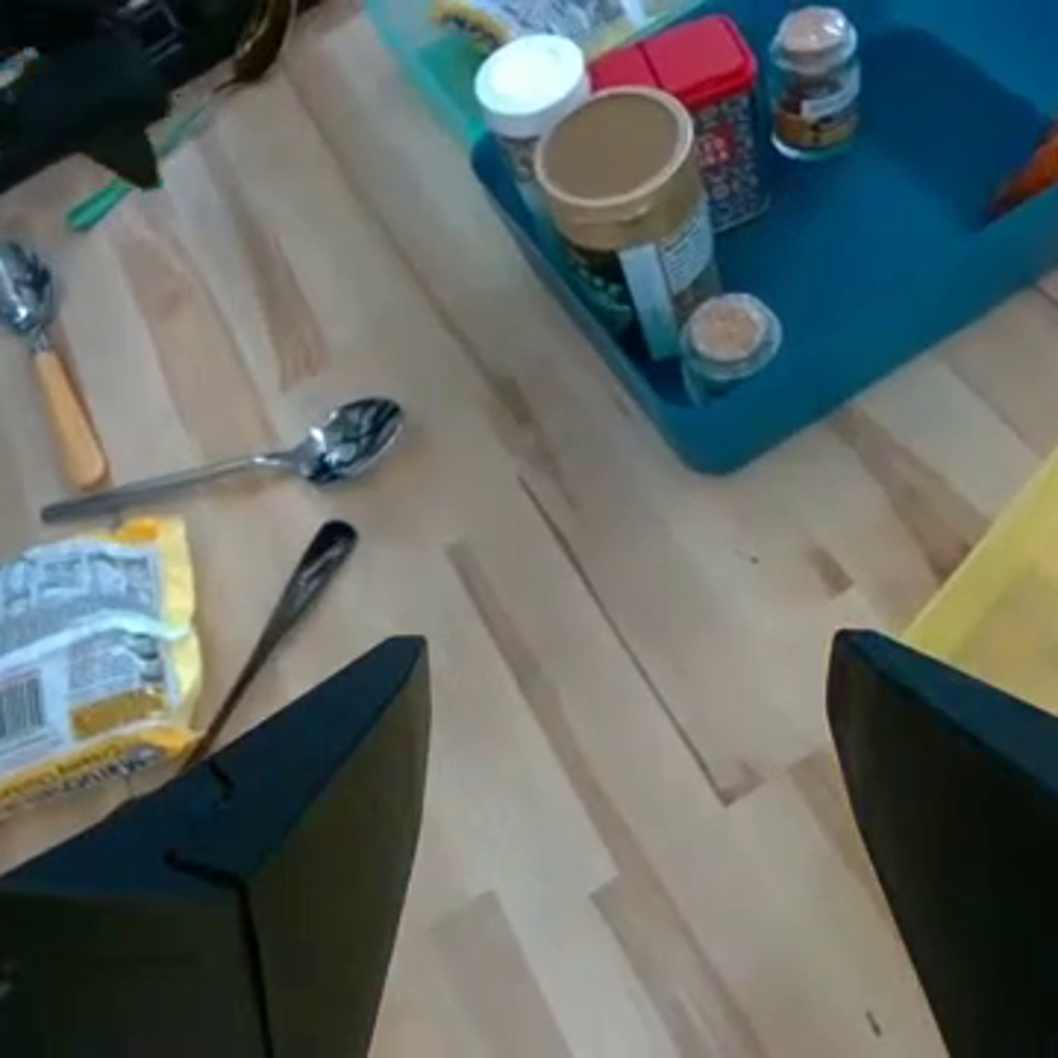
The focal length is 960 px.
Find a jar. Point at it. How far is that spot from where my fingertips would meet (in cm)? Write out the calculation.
Where the fingertips would meet: at (652, 686), depth ≈ 10.9 cm
Jar: at (821, 92), depth ≈ 42.7 cm
Ahead = object depth - fingertip depth = 42.7 - 10.9 = 31.8 cm
Right of the fingertips ≈ 10.7 cm
Down from the fingertips ≈ -21.1 cm
Distance = √(ahead² + right² + down²) = √(31.8² + 10.7² + (-21.1)²) = 39.6 cm
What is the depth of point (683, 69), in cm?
39.2
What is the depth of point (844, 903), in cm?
31.9
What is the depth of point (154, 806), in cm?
6.8
